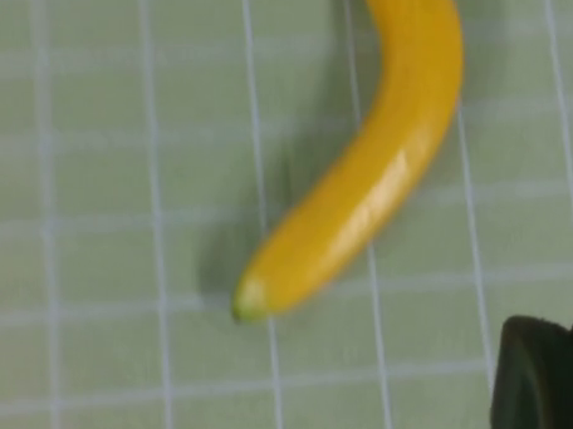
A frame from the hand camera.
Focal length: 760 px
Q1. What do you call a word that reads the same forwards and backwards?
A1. A palindrome

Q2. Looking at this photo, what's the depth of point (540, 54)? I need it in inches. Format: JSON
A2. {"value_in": 13.0}

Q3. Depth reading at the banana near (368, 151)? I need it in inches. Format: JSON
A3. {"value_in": 11.7}

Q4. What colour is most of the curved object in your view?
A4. Most of it is a warm, orangey yellow.

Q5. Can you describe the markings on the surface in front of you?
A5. Thin white lines cross each other to form a grid.

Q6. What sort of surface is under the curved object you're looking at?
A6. It's lying on a flat, pale green surface that looks like a mat.

